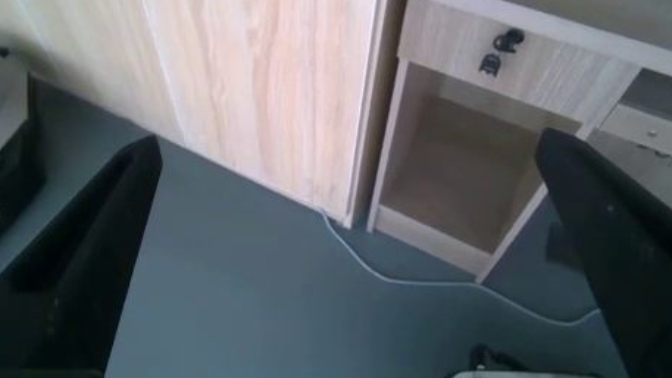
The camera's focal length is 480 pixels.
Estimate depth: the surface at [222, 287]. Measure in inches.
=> About 43.2 in from the camera.
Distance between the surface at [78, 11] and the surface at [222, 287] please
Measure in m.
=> My estimate is 0.673 m.
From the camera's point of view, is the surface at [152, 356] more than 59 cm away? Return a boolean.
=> True
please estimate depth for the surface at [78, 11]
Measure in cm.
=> Approximately 96.6 cm.
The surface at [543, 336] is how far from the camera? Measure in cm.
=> About 111.7 cm.
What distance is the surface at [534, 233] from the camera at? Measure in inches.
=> About 49.8 in from the camera.
